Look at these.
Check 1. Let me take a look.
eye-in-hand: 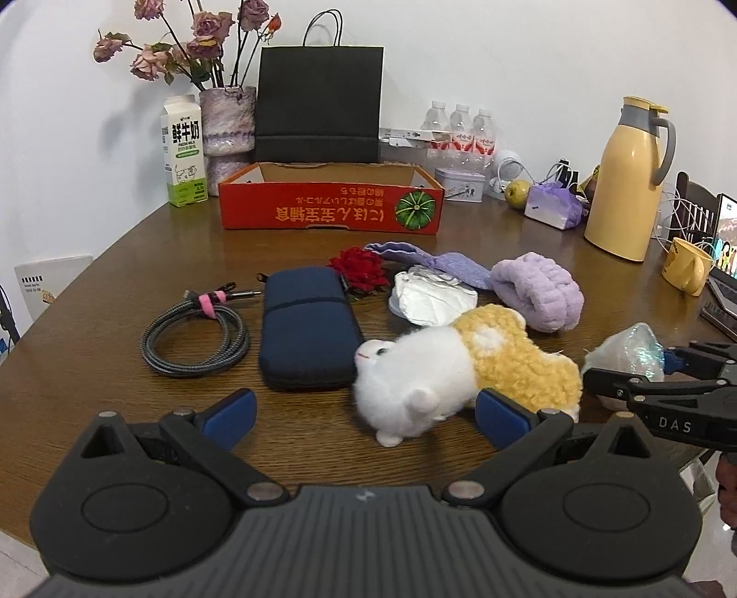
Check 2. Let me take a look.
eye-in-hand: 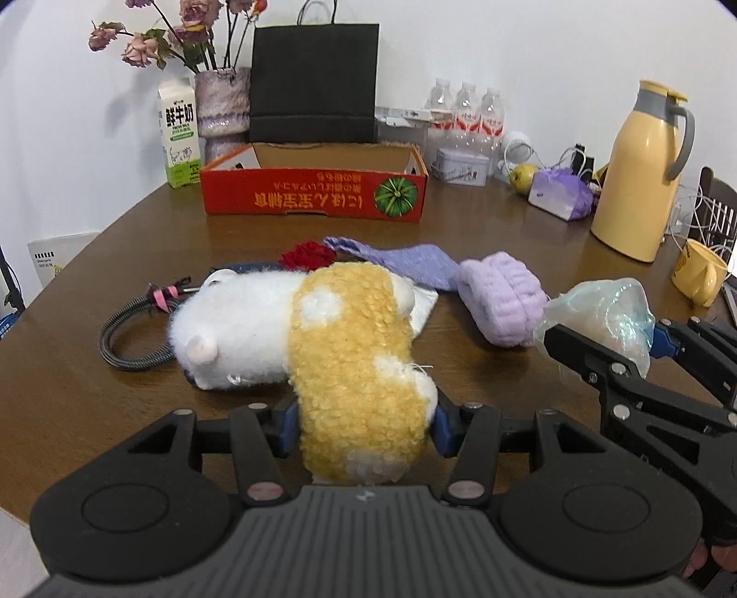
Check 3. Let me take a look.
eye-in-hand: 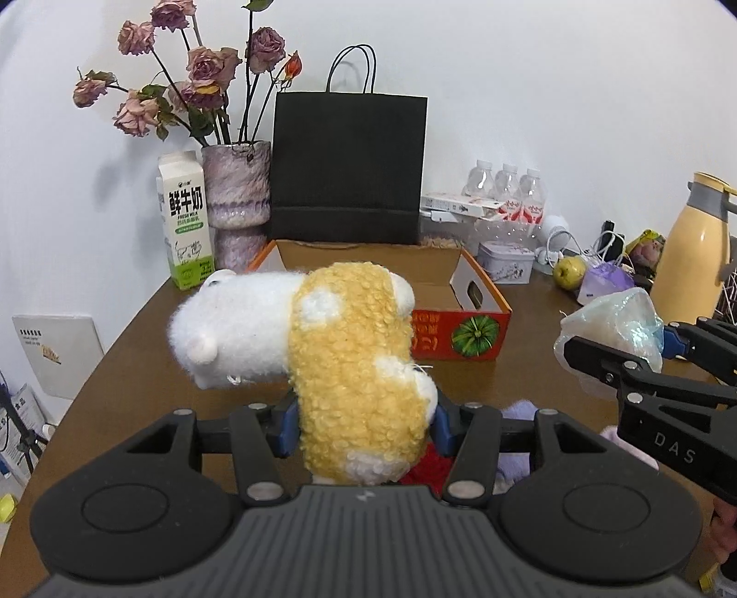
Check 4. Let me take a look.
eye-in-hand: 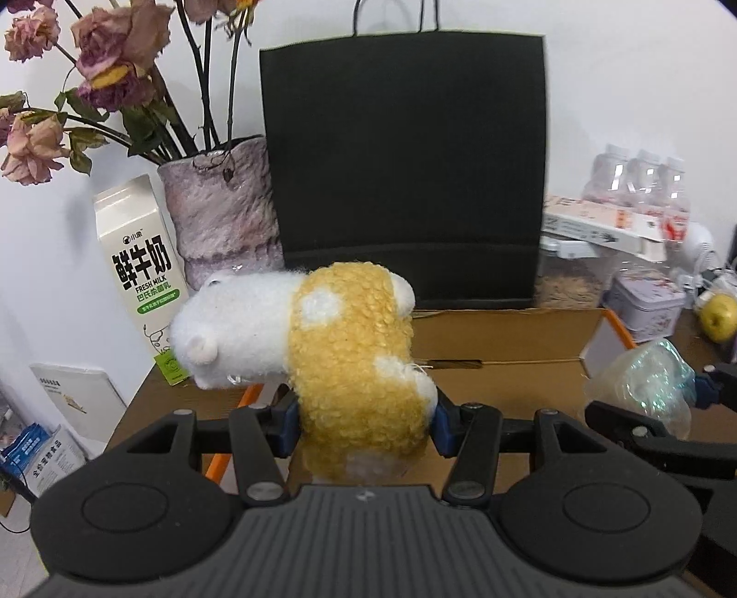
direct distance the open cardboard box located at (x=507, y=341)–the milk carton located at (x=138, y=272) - 14.9 in.
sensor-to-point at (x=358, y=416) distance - 4.4 in.
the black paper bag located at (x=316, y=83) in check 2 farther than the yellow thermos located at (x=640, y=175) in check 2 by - 6.9 in.
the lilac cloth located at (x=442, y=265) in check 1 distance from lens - 11.9 in.
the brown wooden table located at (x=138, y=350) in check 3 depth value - 15.0 in.
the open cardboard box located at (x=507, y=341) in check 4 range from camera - 12.8 in.
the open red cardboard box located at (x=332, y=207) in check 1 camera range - 18.4 in.
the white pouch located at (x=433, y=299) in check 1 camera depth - 11.2 in.
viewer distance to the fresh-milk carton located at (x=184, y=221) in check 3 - 19.5 in.
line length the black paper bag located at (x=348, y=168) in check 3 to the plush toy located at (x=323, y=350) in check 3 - 18.8 in.
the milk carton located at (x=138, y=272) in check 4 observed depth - 11.4 in.
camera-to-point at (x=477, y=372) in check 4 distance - 13.3 in.
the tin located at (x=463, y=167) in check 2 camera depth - 25.6 in.
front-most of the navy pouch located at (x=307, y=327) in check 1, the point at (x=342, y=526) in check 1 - The point at (x=342, y=526) in check 1.
